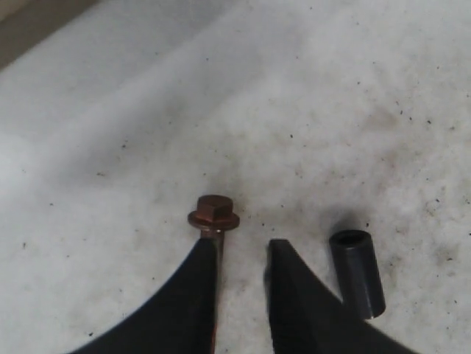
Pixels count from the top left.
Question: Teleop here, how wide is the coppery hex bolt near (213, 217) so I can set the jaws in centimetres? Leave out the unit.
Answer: 1.7

